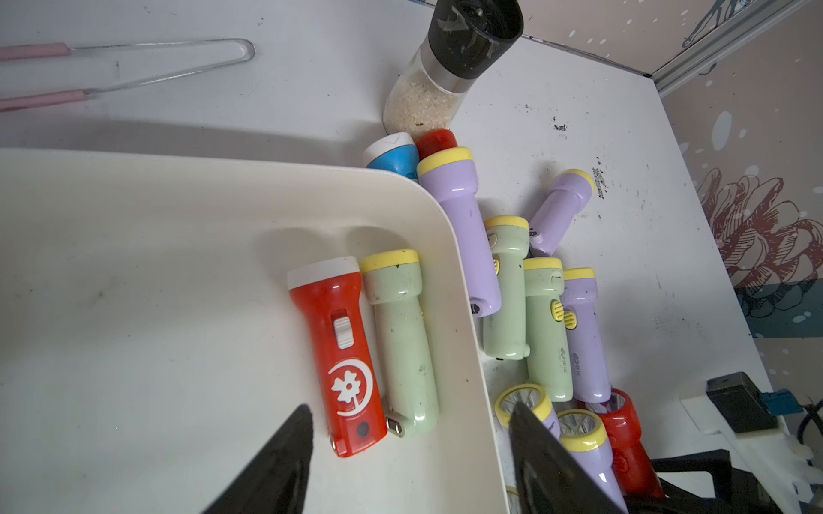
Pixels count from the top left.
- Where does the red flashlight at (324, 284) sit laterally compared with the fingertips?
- 5.3 centimetres left
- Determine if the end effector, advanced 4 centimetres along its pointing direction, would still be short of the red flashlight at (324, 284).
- Yes
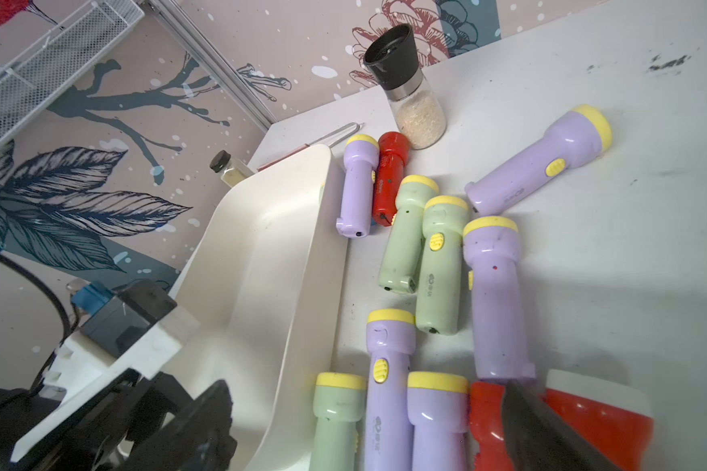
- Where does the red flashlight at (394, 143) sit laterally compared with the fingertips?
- 3.4 centimetres right
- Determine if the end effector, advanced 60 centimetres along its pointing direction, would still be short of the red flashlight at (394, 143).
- No
